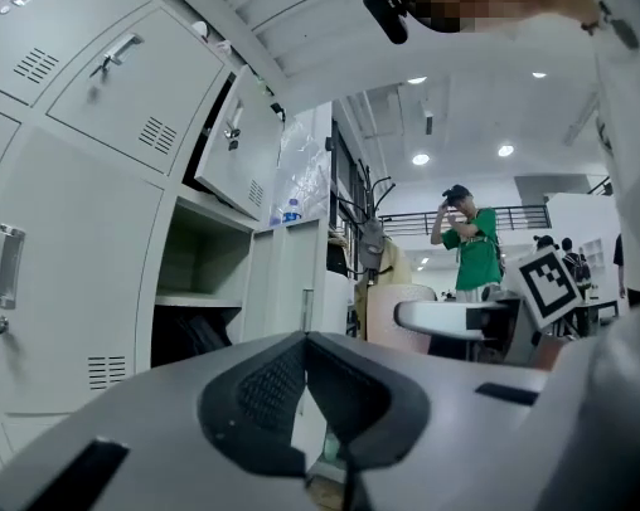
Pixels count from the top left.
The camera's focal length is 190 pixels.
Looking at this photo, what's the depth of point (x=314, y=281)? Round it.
~37 cm.
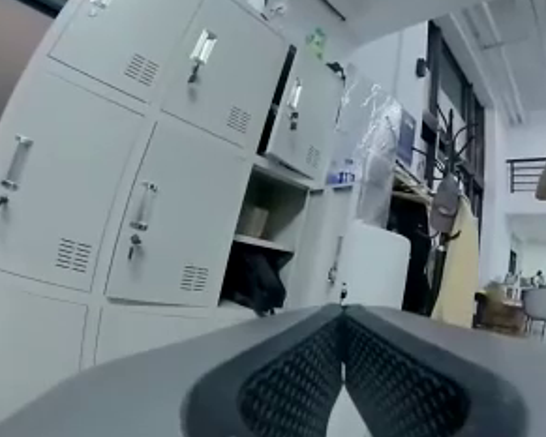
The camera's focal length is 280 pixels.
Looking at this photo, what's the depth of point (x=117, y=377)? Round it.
~7 cm.
